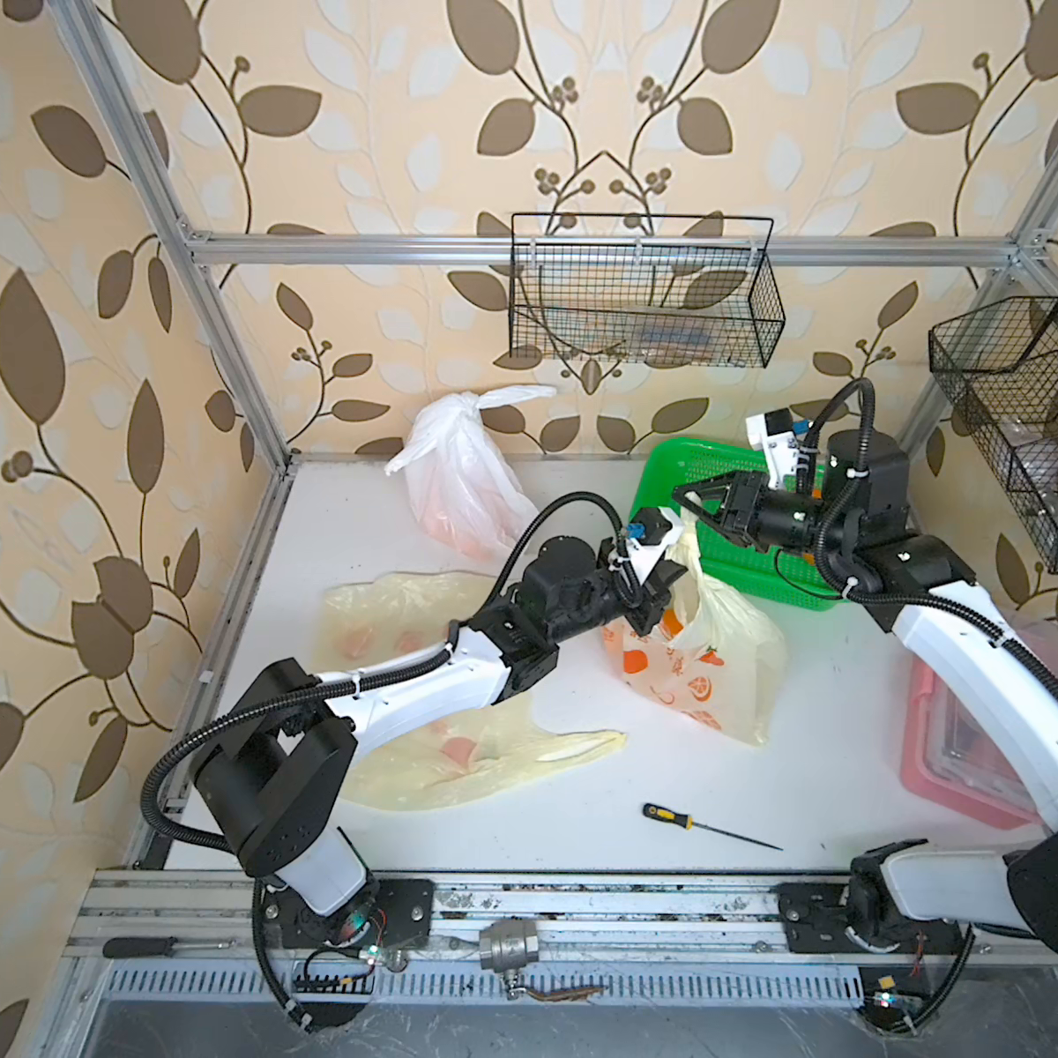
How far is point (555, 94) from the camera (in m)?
0.80
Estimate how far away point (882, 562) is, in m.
0.55
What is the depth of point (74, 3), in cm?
71.4
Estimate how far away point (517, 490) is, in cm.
103.7
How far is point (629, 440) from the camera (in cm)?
123.7
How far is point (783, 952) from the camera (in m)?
0.74
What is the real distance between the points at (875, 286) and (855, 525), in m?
0.59
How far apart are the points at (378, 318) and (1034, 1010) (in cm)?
121.4
